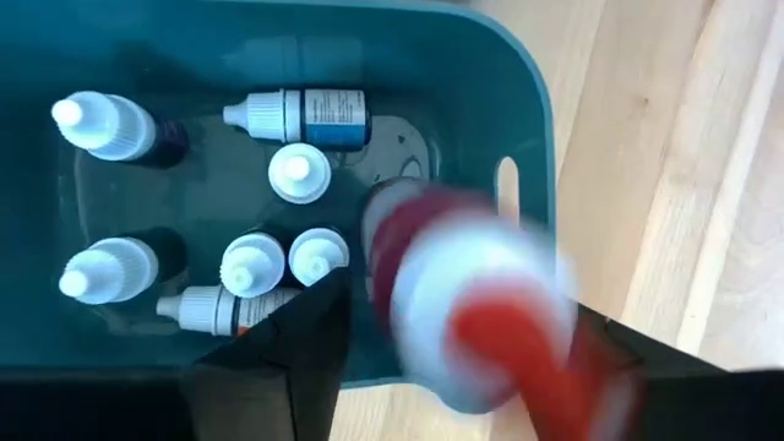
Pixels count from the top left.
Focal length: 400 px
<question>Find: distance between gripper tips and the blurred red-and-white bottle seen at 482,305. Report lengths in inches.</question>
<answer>1.8</answer>
